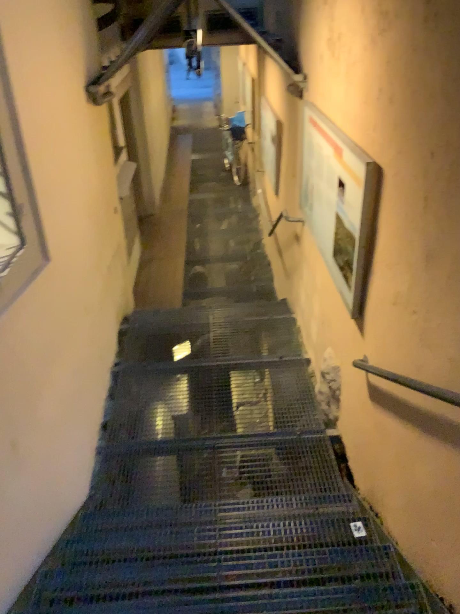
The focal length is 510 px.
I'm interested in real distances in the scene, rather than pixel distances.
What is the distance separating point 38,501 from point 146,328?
7.96 feet

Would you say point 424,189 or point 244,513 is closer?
point 424,189

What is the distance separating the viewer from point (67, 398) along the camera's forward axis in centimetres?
320

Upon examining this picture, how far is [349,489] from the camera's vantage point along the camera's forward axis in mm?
3236

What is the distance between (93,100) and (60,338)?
205 cm

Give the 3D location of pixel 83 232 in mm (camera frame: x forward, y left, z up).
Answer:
(3832, 1084, 505)

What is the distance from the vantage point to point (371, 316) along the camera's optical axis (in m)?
2.74

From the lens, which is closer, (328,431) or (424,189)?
(424,189)

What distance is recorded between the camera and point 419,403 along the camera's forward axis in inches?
84.3

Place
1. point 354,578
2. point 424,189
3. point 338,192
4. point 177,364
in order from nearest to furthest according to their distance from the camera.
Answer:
point 424,189, point 354,578, point 338,192, point 177,364

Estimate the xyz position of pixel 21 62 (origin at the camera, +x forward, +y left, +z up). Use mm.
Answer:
(2705, 1094, 1253)

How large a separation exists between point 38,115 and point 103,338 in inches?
75.7

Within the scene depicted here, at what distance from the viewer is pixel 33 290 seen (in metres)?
2.79

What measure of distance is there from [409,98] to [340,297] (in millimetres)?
1490

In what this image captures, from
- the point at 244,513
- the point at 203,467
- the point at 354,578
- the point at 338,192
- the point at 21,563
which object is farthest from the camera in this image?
the point at 203,467

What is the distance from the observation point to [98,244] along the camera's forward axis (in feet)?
14.0

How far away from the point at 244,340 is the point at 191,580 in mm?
2584

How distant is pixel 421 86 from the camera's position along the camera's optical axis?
6.38 ft

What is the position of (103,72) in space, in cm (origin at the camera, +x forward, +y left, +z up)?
(405, 99, 180)

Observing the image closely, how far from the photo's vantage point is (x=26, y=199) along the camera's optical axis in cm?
279

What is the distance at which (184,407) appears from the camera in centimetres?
399

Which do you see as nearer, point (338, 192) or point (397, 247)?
point (397, 247)

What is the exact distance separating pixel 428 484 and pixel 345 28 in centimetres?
254
